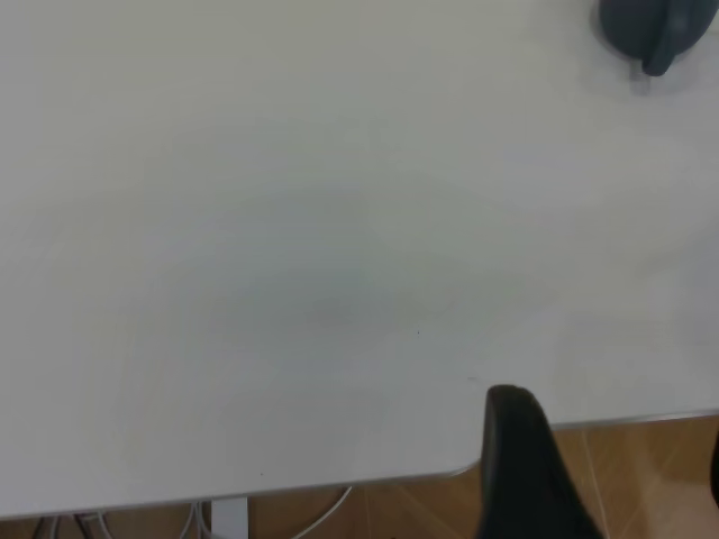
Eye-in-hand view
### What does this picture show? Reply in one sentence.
It shows a mostly bare, pale tabletop seen from above, with a dark rounded object at the top right and a dark gripper finger at the bottom.

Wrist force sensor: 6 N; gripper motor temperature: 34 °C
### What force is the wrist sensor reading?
The wrist force sensor reads 6 N.

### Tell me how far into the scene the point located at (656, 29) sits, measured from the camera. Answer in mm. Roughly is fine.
Its depth is about 536 mm.

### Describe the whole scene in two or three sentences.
A plain whitish tabletop fills most of the view, with a dark blue-grey rounded object partly cut off in the top right corner. Below the table's front edge there is a brown floor, with some pale cables at the lower left. A dark gripper finger reaches up from the bottom edge, right of the middle.

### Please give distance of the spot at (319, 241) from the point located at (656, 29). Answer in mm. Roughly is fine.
Roughly 308 mm.

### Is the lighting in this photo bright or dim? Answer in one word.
Dim

